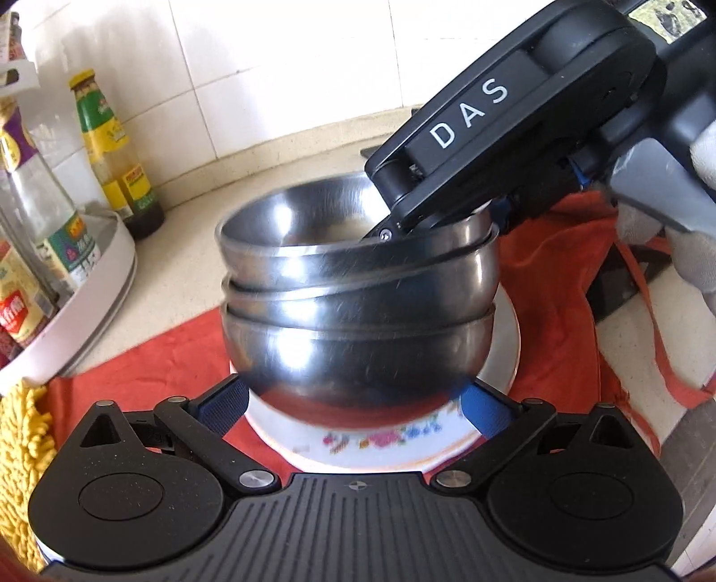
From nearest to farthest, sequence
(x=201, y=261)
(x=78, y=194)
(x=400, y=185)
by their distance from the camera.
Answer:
1. (x=400, y=185)
2. (x=201, y=261)
3. (x=78, y=194)

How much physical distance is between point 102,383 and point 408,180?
30.1 cm

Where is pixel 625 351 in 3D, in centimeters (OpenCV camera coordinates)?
(19.0, 3.5, 17.8)

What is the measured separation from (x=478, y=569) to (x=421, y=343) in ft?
0.23

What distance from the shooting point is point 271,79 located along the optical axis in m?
0.41

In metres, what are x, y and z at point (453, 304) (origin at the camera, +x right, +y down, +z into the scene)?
(0.029, 0.001, 0.099)

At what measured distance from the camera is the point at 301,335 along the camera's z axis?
93 mm

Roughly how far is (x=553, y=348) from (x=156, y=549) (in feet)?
0.70

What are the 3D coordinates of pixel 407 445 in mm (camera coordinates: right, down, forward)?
(23, 66, 143)

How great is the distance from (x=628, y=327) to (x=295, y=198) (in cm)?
24.6

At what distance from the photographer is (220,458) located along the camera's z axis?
2.58 inches

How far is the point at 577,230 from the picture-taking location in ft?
0.74

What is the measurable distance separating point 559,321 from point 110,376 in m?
0.36

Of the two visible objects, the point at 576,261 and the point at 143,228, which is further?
the point at 143,228

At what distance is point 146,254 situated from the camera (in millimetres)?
372

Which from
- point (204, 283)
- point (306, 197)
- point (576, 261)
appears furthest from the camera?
point (204, 283)

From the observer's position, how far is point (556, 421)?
0.08 meters

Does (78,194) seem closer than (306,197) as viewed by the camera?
No

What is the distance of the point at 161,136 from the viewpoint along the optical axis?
394mm

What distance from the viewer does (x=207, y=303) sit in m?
0.28

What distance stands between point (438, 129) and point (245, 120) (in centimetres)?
47.8

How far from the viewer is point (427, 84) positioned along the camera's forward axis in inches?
19.51

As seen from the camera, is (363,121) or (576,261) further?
(363,121)
